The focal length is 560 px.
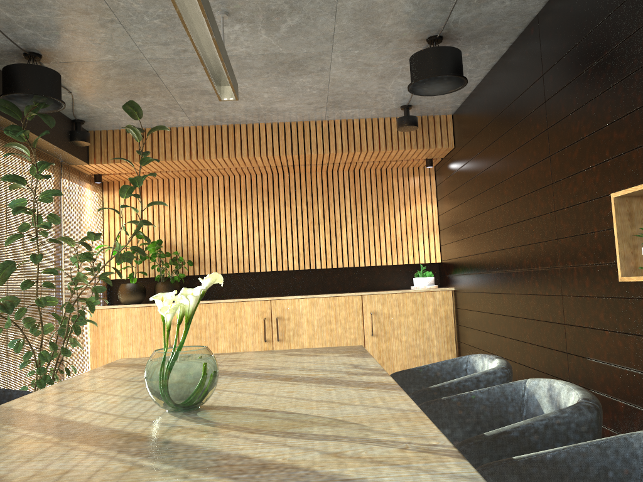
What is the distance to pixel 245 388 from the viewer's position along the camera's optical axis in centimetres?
262

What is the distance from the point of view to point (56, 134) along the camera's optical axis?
6.12 meters

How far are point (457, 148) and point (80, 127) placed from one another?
15.1 ft

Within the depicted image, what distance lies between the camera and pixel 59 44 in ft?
15.1

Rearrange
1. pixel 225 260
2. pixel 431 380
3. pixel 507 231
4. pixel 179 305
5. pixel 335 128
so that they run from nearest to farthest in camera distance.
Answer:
pixel 179 305 → pixel 431 380 → pixel 507 231 → pixel 335 128 → pixel 225 260

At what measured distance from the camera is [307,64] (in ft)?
17.4

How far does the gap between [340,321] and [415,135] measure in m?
2.63

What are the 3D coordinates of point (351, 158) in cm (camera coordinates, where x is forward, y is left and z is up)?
(742, -40, 110)

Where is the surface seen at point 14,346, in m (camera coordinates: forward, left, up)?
(5.13, 2.83, -0.97)

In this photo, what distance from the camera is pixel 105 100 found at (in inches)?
235

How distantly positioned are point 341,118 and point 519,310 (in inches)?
130

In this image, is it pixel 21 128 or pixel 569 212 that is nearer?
pixel 569 212

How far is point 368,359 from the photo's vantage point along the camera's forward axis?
11.2 feet

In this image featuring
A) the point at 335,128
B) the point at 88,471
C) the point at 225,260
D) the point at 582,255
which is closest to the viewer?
the point at 88,471

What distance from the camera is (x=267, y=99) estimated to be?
6215 mm

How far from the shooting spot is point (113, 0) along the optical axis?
3.97 meters

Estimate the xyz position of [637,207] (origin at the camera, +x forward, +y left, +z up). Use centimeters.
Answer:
(309, -175, 19)

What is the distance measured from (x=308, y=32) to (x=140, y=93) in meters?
2.15

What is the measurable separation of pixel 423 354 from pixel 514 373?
2083 millimetres

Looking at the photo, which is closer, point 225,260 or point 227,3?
point 227,3

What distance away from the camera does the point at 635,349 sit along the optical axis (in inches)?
133

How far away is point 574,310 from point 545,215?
0.83 meters

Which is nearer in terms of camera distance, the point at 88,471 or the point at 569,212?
the point at 88,471
